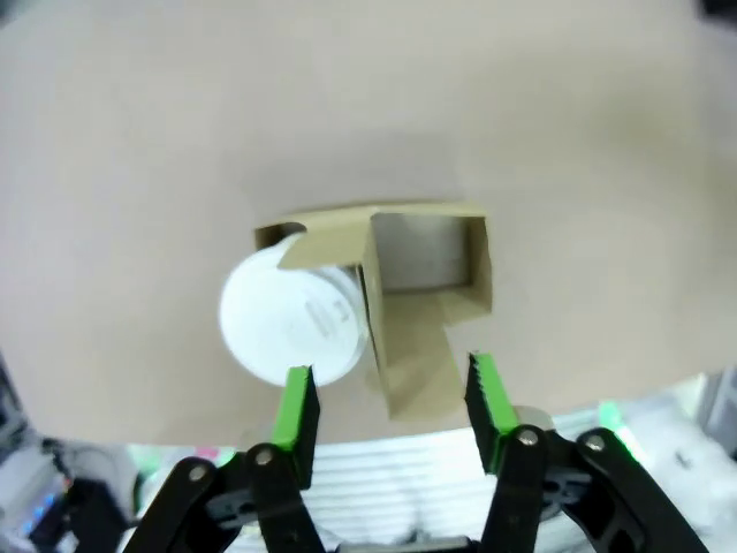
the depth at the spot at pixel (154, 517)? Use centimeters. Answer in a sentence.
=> The spot at pixel (154, 517) is at a depth of 8.0 cm.
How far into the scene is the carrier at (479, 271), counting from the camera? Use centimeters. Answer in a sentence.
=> In camera coordinates, the carrier at (479, 271) has a depth of 38.4 cm.
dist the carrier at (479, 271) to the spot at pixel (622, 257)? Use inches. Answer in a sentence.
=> The segment joining the carrier at (479, 271) and the spot at pixel (622, 257) has a length of 6.7 in.
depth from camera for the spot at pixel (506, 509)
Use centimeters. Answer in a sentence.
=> Along the camera's viewing axis, the spot at pixel (506, 509) is 7.5 cm out.
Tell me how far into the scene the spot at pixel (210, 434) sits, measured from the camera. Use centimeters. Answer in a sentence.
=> The distance from the camera to the spot at pixel (210, 434) is 46.6 cm.
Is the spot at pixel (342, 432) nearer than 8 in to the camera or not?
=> No
